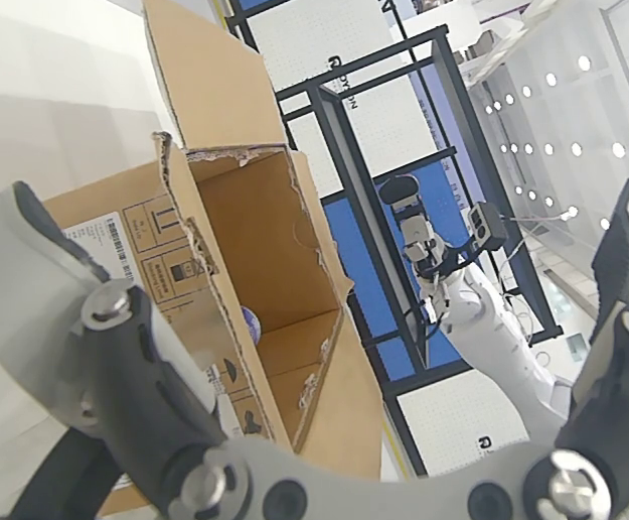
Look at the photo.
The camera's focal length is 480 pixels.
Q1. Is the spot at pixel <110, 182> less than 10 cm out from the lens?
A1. No

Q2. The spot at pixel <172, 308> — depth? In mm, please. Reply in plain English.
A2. The distance from the camera to the spot at pixel <172, 308> is 350 mm.

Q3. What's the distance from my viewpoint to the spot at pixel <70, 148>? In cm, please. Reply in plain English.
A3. The spot at pixel <70, 148> lies at roughly 49.2 cm from the camera.

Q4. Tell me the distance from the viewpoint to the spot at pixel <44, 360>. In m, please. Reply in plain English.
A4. The spot at pixel <44, 360> lies at roughly 0.092 m from the camera.

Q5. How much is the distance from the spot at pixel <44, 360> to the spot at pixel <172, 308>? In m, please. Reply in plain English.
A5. The real-world distance between the spot at pixel <44, 360> and the spot at pixel <172, 308> is approximately 0.263 m.

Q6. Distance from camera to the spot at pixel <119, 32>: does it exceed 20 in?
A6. Yes

